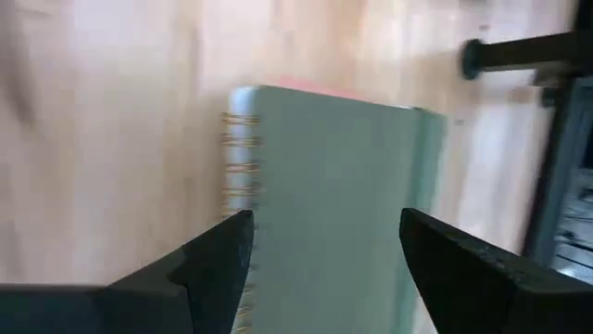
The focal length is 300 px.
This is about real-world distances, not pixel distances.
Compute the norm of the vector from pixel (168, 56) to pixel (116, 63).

Straight-line distance, pixel (168, 56) to pixel (116, 63): 0.020 m.

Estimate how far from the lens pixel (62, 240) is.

In camera coordinates, pixel (62, 240) has a depth of 0.117 m.

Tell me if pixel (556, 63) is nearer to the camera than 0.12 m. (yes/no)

No.

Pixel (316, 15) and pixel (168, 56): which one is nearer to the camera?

From the camera's viewpoint, the closer of pixel (316, 15) and pixel (168, 56) is pixel (168, 56).

